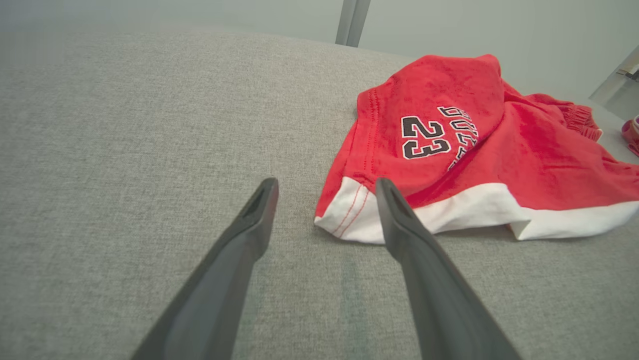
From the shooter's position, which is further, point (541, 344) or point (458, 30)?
point (458, 30)

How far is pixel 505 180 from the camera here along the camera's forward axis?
0.18 m

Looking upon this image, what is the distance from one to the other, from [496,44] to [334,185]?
86.8 centimetres

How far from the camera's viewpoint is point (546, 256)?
16.3 centimetres

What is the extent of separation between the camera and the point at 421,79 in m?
0.19

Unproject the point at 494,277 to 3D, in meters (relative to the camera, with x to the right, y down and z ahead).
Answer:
(0.107, 0.068, 0.147)

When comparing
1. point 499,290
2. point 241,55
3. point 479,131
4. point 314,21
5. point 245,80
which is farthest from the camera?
point 314,21

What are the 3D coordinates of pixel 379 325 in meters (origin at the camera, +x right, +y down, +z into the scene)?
(0.030, 0.080, 0.121)

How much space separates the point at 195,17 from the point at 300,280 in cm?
69.5

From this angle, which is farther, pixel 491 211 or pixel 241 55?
pixel 241 55

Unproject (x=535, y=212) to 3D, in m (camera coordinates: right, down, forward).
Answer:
(0.156, 0.032, 0.173)

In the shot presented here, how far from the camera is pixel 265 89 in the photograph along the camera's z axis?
0.750ft

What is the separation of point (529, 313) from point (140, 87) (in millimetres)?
323

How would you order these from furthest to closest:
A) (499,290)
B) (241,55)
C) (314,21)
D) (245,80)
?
1. (314,21)
2. (241,55)
3. (245,80)
4. (499,290)

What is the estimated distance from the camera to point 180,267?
0.12 meters

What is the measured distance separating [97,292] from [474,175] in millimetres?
217

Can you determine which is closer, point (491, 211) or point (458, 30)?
point (491, 211)

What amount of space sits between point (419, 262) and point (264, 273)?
8.5 centimetres

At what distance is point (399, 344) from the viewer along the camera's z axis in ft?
0.39

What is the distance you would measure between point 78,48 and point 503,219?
1.303 feet

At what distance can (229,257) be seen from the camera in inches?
2.71

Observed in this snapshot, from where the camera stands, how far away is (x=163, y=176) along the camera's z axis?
148 mm

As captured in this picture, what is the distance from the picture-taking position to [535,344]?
5.08 inches
